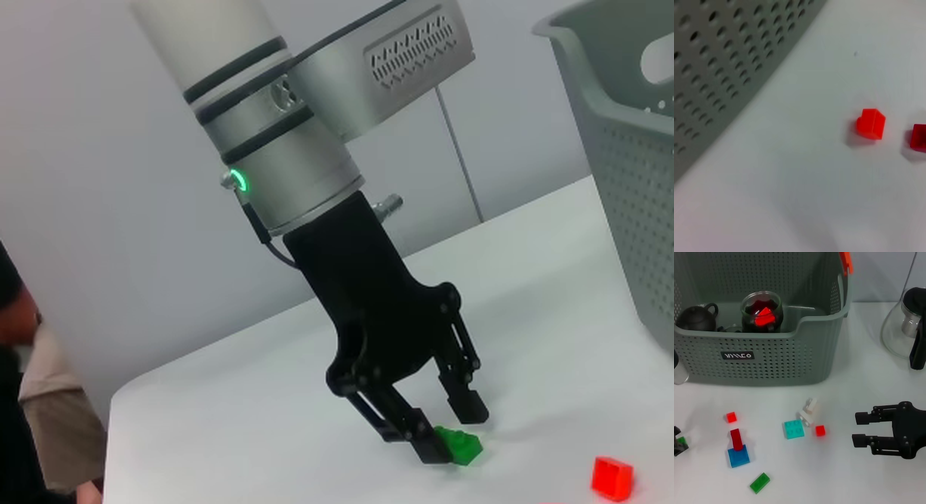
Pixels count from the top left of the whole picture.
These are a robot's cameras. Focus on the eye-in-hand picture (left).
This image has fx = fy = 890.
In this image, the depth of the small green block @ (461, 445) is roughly 493mm.
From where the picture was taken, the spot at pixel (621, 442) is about 458mm away.
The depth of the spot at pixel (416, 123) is 823mm.
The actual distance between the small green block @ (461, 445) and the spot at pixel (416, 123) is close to 400mm.
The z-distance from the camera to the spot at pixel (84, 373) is 809mm.
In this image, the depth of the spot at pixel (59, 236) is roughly 779mm.
